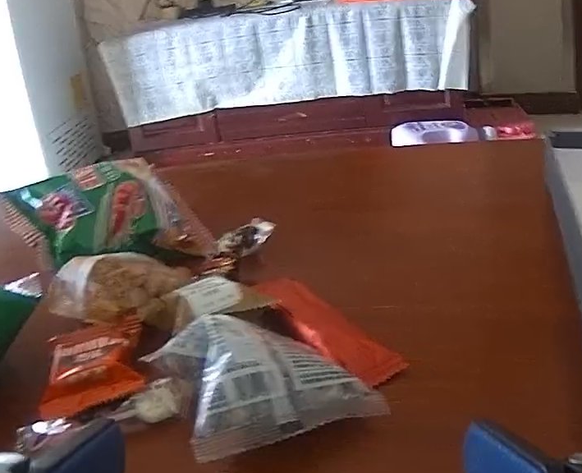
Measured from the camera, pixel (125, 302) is 35 centimeters away.
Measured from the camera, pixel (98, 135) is 248 centimeters away.
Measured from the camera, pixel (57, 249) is 40 centimeters away.
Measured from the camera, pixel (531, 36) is 219 centimeters away.
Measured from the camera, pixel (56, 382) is 29 centimeters away.
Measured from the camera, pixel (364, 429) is 25 centimeters away.
